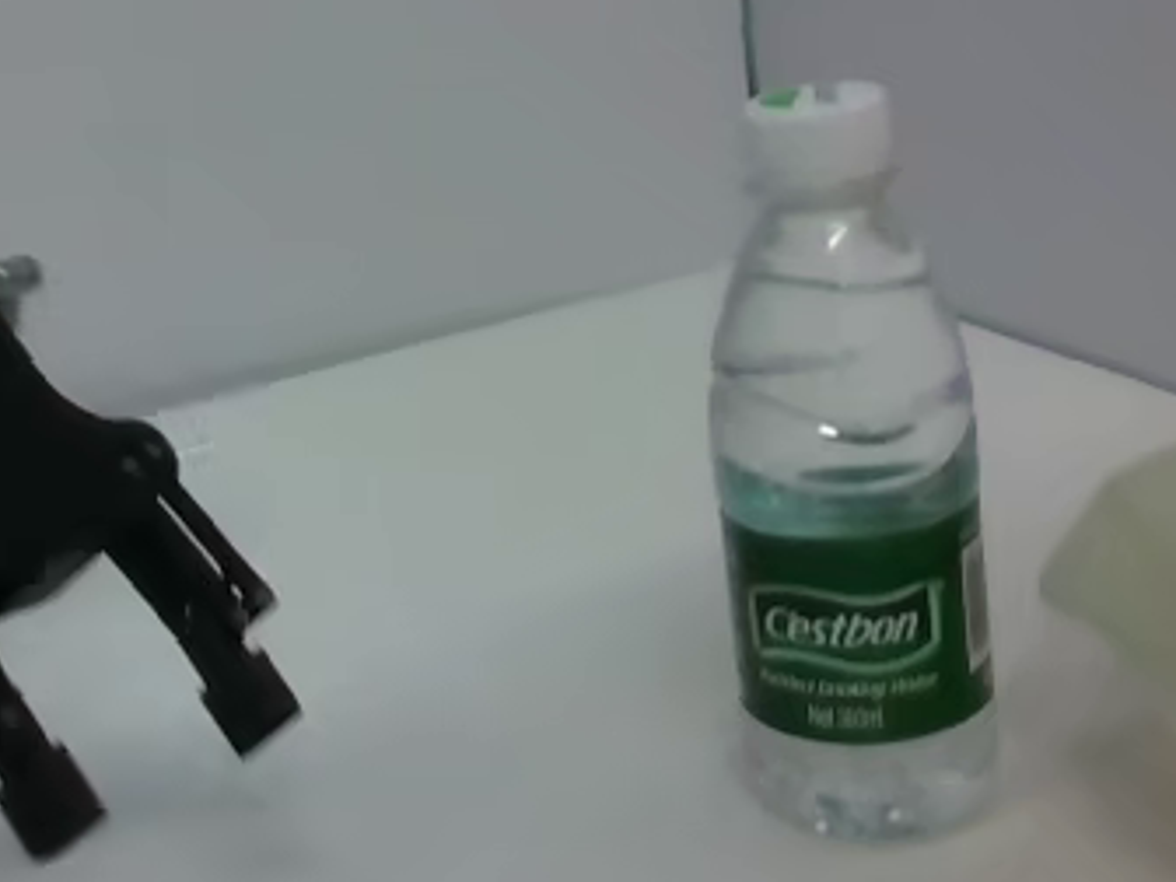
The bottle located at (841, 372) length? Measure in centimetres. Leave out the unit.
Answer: 18.2
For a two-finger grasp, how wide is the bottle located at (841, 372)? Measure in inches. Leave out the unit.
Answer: 2.2
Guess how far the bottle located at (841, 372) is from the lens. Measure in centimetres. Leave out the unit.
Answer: 47.4
